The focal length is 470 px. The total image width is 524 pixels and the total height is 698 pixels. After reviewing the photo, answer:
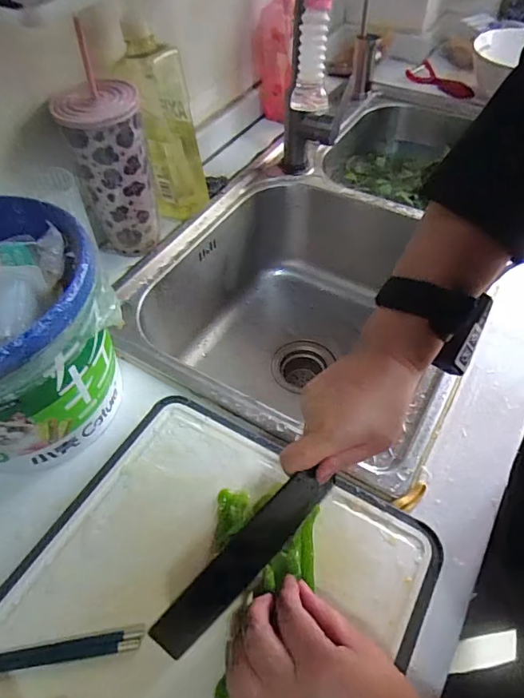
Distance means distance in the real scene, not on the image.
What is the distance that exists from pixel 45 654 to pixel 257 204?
65.4cm

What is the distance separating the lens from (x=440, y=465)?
45.4cm

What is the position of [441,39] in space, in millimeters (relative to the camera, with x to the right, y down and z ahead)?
(393, -678, 1021)

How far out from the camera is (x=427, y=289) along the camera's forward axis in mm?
348

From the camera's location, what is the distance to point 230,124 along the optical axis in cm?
82.3

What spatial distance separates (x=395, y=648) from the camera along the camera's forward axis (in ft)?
1.132

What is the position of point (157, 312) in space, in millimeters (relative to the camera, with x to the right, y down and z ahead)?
(-146, -51, 654)

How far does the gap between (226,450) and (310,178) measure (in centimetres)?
52.6

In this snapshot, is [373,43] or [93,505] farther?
[373,43]

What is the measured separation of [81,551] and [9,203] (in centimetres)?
31.7

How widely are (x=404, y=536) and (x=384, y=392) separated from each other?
0.446ft

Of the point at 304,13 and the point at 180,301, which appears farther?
the point at 180,301

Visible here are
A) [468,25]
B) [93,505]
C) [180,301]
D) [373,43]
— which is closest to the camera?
[93,505]

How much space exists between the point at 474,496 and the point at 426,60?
96.9cm

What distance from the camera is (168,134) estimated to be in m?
0.624

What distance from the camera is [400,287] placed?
36.5 centimetres

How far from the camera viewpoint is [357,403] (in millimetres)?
344

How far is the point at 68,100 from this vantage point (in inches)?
20.14

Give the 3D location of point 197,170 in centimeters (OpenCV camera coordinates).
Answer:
(-9.7, -26.8, 70.2)

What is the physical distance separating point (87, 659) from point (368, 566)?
22.3 cm

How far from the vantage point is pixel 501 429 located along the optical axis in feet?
1.580

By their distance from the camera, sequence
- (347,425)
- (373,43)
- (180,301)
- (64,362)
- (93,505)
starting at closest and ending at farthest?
(347,425) → (64,362) → (93,505) → (180,301) → (373,43)

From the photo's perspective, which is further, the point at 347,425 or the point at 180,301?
the point at 180,301
